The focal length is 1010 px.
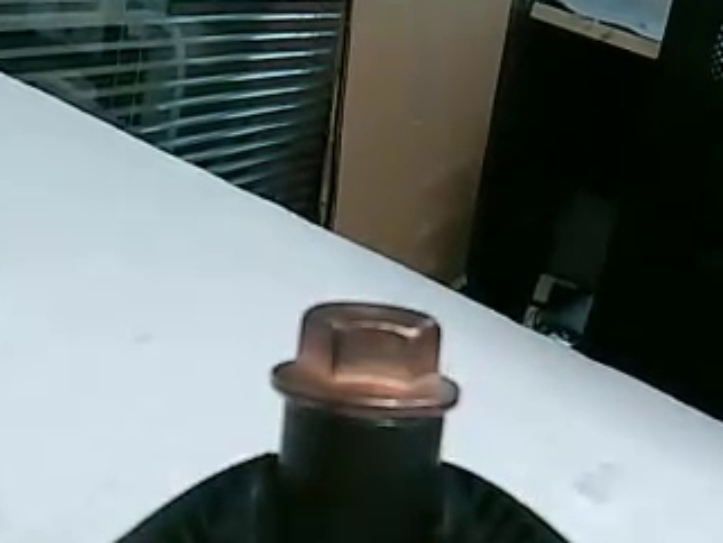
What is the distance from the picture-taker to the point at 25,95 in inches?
23.79

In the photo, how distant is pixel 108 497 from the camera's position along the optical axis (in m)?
0.304

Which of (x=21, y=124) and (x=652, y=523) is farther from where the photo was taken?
(x=21, y=124)

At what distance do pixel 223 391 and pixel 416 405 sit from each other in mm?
260

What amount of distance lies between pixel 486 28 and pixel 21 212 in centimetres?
98.3

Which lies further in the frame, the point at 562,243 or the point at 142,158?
the point at 562,243

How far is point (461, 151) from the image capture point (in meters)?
1.425

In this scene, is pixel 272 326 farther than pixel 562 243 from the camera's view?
No

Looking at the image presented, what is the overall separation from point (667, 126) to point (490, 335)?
0.186 meters

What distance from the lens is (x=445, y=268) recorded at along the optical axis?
152.6 centimetres

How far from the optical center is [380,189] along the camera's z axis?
1.272 m

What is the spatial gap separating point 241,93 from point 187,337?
867 mm

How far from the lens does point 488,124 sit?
4.794ft

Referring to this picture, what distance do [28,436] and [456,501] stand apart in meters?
0.231

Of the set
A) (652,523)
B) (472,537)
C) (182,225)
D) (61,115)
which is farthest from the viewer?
(61,115)

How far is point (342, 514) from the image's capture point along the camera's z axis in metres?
0.120

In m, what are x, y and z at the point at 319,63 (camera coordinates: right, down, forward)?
(-0.052, -0.262, 1.301)

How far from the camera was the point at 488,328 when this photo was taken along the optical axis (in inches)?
18.54

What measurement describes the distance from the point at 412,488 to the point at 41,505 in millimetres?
203

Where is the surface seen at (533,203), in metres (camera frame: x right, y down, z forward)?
(0.295, -0.117, 1.738)

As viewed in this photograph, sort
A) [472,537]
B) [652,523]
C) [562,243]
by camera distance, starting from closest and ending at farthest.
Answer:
[472,537] → [652,523] → [562,243]

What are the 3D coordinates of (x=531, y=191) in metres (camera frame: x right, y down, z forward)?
(0.288, -0.135, 1.720)

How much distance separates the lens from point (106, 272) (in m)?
0.432
